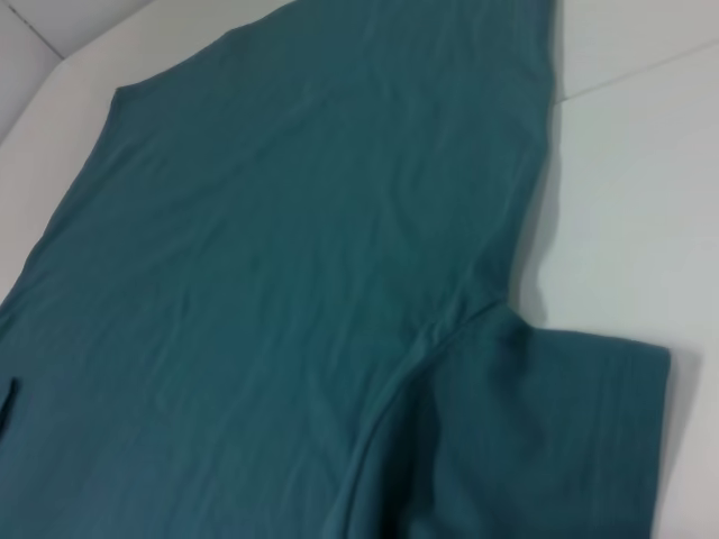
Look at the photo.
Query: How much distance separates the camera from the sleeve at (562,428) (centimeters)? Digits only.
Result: 25.1
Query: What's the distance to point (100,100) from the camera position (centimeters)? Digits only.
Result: 87.3
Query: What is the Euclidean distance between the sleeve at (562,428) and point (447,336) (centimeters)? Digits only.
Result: 7.2
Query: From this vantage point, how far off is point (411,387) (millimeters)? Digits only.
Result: 301
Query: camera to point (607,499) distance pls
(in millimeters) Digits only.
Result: 234
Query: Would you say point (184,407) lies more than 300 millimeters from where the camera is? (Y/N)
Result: Y
